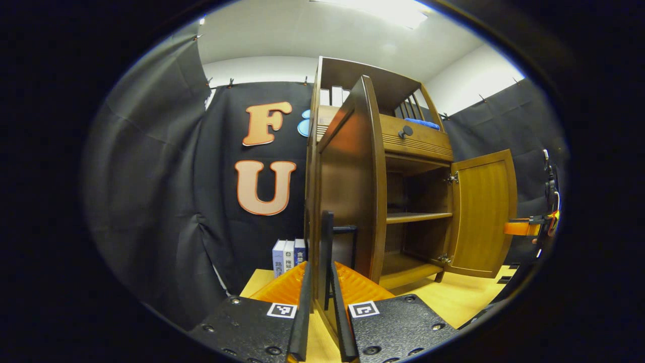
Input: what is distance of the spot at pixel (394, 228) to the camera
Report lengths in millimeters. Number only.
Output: 796
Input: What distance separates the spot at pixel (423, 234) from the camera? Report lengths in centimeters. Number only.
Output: 62.4
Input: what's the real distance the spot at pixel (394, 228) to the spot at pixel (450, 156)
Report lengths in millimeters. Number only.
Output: 526
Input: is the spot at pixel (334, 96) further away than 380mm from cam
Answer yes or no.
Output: Yes.
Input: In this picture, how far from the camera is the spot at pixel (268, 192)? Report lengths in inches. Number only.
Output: 30.1
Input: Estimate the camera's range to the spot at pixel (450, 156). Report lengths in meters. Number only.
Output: 0.470
